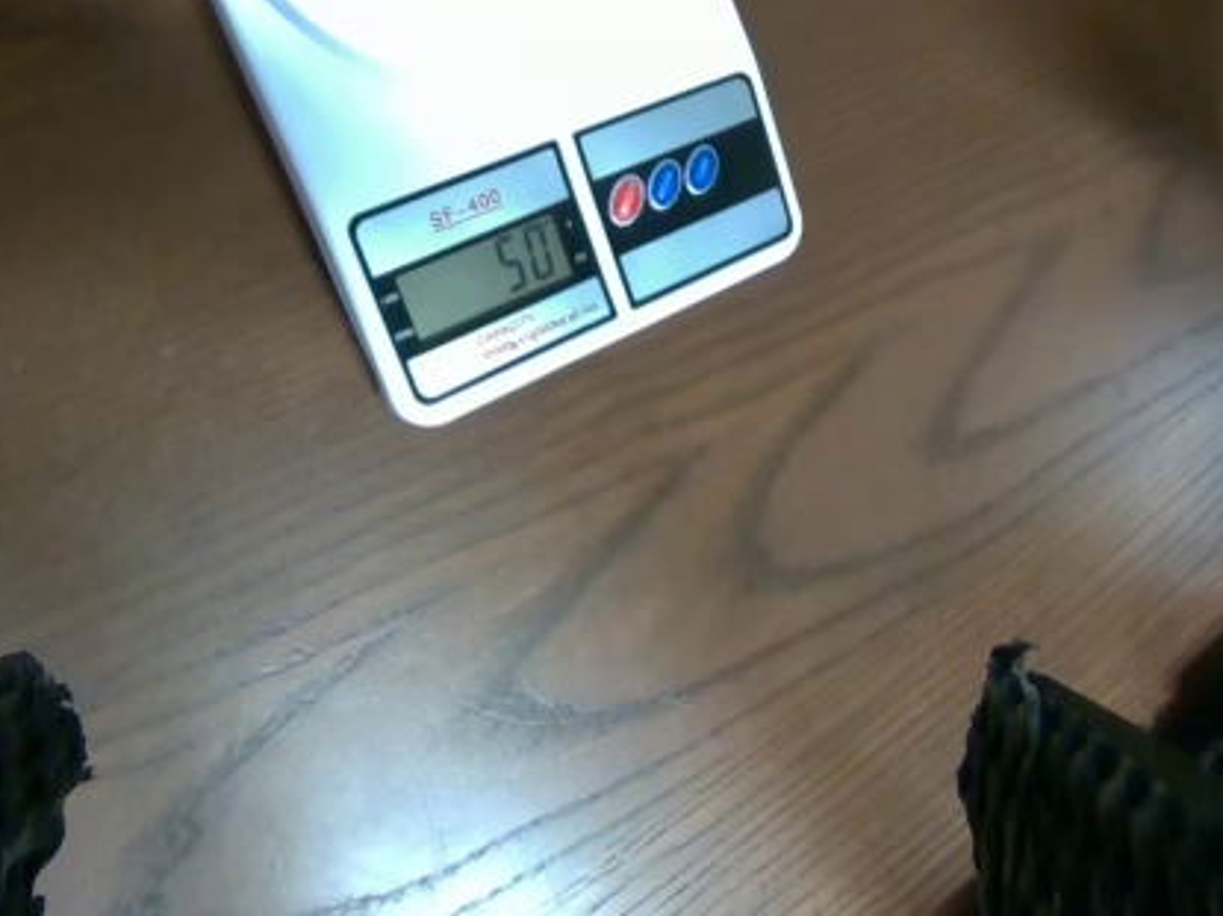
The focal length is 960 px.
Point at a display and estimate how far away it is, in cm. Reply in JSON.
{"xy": [505, 266], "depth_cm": 27.4}
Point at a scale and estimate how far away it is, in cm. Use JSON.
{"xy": [511, 89], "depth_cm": 27.1}
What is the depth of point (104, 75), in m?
0.25
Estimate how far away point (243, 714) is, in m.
0.26
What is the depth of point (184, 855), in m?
0.25
